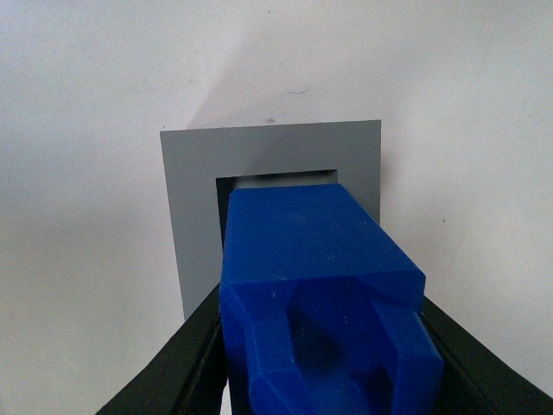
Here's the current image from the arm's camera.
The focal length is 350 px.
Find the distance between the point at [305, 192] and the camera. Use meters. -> 0.12m.
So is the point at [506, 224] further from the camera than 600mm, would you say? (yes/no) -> No.
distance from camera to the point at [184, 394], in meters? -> 0.06m.
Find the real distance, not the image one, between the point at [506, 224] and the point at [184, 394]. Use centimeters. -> 28cm.
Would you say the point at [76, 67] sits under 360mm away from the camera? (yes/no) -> Yes.
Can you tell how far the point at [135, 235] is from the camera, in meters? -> 0.21m.
